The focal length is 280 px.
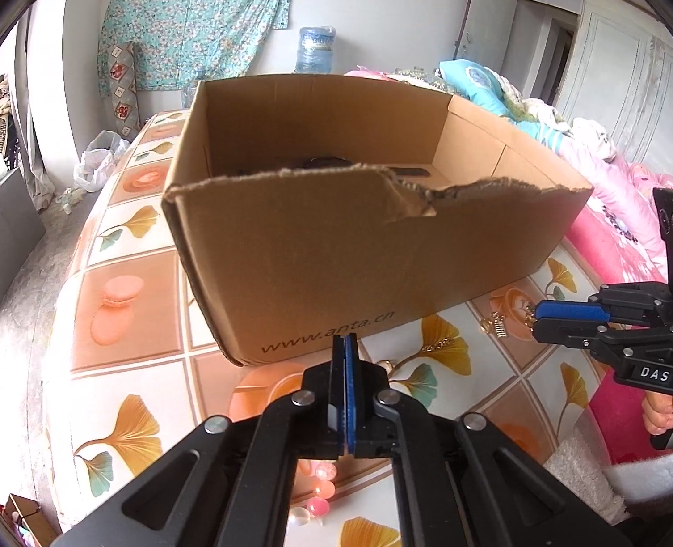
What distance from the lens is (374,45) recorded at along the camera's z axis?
5.239ft

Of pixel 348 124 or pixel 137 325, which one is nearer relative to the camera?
pixel 137 325

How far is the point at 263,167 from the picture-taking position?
0.28 m

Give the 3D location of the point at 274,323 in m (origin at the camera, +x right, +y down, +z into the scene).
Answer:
(-0.027, 0.022, 0.116)

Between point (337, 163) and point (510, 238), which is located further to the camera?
point (337, 163)

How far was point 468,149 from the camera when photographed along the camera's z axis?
0.29m

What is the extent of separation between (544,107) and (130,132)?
2.21 metres

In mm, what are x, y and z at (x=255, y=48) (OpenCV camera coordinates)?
(-557, -1532, 1350)

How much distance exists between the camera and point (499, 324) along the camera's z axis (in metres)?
0.19

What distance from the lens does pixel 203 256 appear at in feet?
0.24

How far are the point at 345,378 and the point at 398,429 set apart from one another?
0.03m

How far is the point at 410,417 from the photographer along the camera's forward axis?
68 millimetres

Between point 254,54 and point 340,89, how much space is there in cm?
182.2

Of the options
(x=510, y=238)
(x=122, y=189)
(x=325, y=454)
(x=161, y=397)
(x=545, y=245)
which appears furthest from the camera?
(x=122, y=189)

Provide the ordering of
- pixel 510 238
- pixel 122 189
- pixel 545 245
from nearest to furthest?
pixel 510 238 < pixel 545 245 < pixel 122 189

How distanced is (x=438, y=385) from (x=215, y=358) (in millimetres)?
134

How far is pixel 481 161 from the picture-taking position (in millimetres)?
276

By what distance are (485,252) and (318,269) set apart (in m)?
0.10

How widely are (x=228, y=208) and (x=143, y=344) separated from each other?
5.25 inches

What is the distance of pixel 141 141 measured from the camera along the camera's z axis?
0.34 meters

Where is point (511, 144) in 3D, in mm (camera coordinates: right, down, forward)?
(188, -140, 229)

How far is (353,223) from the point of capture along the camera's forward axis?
0.285 feet
